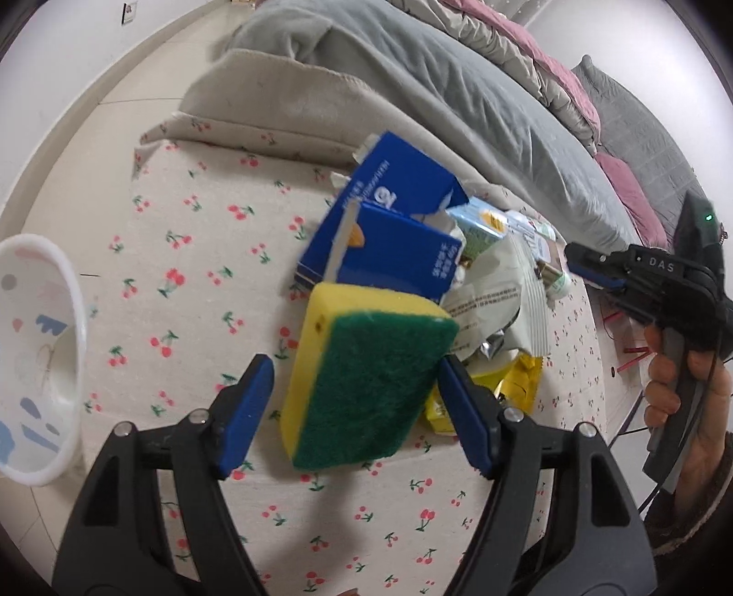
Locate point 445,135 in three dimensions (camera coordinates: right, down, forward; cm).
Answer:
(8.0, -13.5, 21.2)

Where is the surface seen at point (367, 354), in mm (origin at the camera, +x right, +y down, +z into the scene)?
(4, 23, 98)

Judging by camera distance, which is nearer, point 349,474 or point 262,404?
point 262,404

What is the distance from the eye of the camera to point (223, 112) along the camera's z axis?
155 millimetres

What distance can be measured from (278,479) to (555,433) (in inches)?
5.24

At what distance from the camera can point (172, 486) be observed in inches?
3.79

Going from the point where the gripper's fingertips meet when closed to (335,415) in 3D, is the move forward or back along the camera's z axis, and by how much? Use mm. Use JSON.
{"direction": "back", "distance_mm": 24}

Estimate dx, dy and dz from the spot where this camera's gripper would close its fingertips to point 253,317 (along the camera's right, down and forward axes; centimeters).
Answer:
(-5.8, -1.8, 2.3)

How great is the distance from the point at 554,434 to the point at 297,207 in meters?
0.20

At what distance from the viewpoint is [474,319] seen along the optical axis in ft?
0.42

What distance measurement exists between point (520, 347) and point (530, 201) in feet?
0.93

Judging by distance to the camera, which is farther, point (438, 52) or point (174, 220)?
point (438, 52)

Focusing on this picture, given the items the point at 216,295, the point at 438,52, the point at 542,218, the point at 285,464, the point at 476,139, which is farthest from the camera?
the point at 542,218

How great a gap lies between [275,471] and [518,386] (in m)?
0.20

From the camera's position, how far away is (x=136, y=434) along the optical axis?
0.06m

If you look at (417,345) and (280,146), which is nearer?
(417,345)

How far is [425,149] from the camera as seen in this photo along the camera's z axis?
7.97 inches

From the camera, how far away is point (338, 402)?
0.10 metres

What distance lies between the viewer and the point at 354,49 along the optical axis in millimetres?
142

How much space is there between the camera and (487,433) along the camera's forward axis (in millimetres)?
67

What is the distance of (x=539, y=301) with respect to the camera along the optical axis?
0.387ft

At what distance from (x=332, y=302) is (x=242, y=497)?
0.12 m

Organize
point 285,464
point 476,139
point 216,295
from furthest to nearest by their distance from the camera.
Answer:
point 476,139 > point 216,295 > point 285,464

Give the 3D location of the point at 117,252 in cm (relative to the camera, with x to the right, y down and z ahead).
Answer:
(-14.5, -2.2, 12.6)

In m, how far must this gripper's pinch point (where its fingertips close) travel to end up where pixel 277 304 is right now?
0.06

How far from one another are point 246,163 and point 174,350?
140 mm

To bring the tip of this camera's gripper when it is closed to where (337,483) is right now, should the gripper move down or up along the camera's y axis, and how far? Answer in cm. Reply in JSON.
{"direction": "down", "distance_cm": 7.7}
